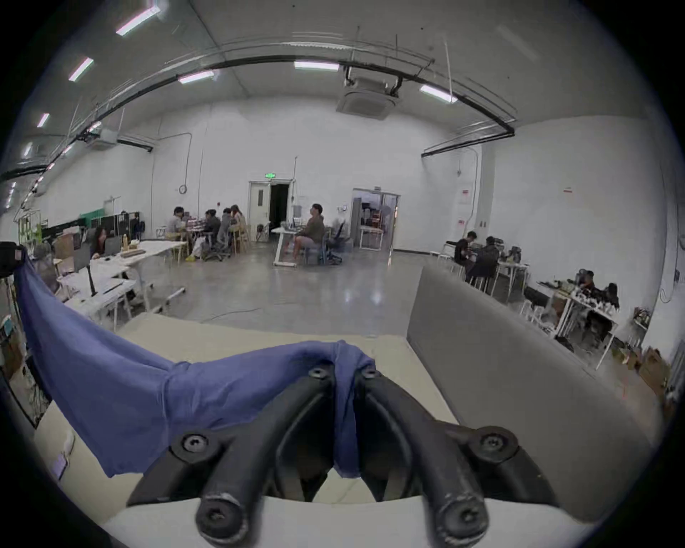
- range to the spot at (511, 316): 0.50 m
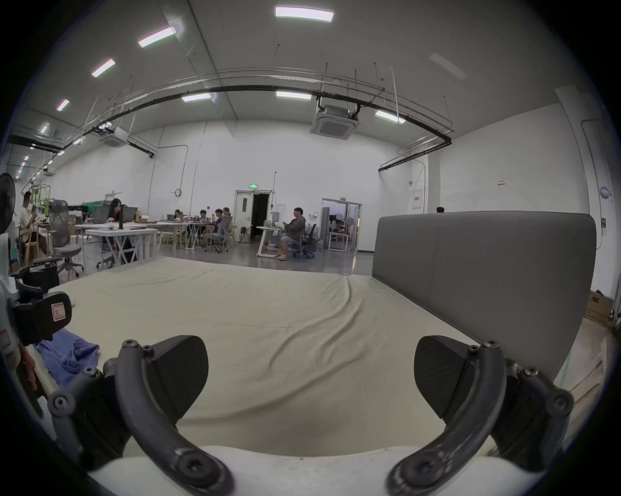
- range to the spot at (357, 224): 7.49 m
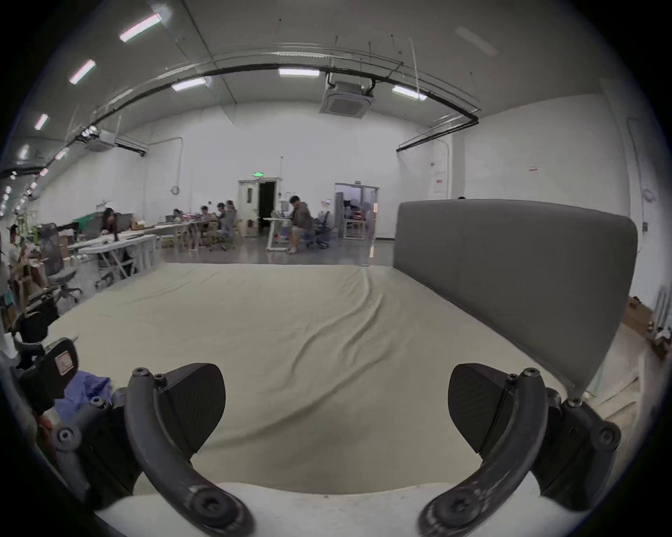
- range to the spot at (420, 120): 6.19 m
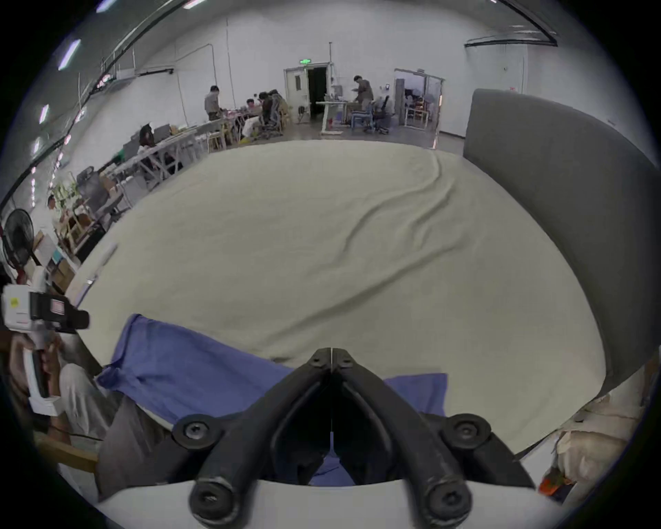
- range to the spot at (271, 145): 1.10 m
